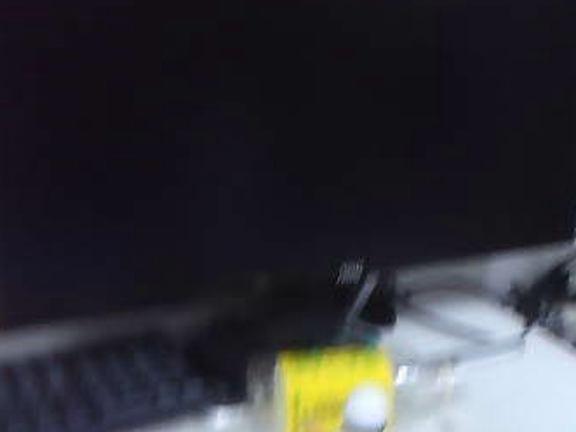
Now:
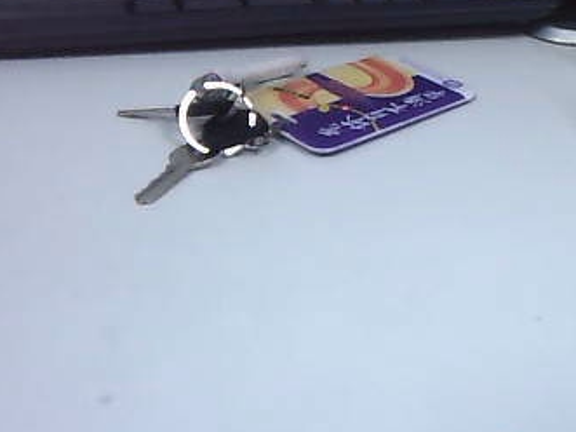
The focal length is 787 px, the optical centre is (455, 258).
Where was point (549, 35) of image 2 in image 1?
[210, 412]
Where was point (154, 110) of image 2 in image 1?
out of view
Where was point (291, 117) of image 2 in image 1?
out of view
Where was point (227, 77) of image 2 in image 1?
out of view
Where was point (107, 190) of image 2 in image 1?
out of view
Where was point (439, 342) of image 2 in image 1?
out of view
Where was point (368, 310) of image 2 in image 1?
out of view
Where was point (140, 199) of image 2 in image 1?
out of view
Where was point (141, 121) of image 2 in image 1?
out of view
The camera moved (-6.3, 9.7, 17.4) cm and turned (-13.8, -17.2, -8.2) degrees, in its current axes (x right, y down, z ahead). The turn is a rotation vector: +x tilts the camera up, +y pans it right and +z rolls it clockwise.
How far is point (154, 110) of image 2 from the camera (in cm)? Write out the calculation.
Same point in image 1: out of view, so can't triangulate
Estimated depth ≈ 37.4 cm
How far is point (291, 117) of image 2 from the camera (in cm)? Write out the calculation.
Same point in image 1: out of view, so can't triangulate
Estimated depth ≈ 37.5 cm
